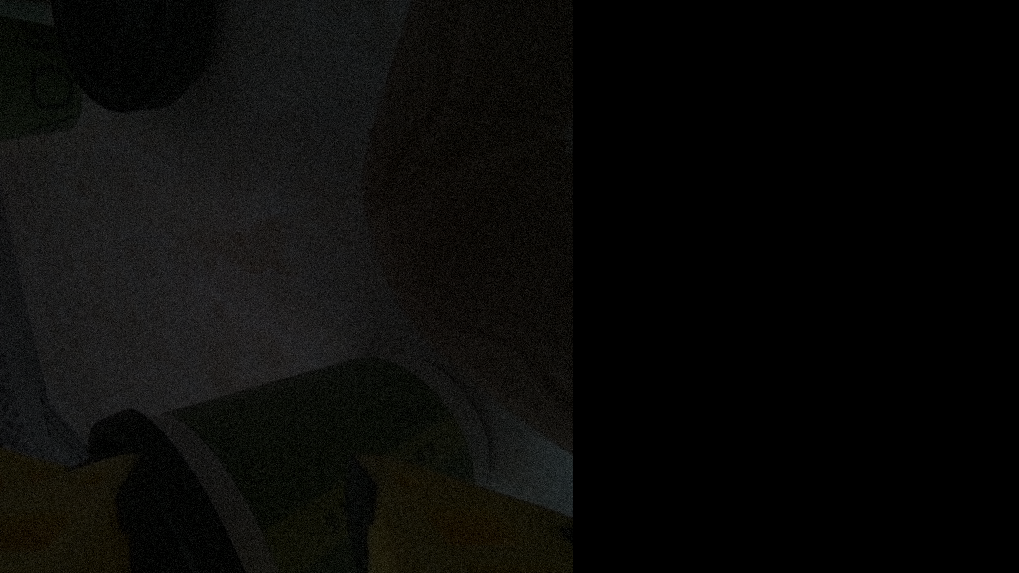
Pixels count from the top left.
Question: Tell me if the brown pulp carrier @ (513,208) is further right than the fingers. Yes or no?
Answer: Yes.

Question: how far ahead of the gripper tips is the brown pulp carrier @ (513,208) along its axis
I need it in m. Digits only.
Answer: 0.06

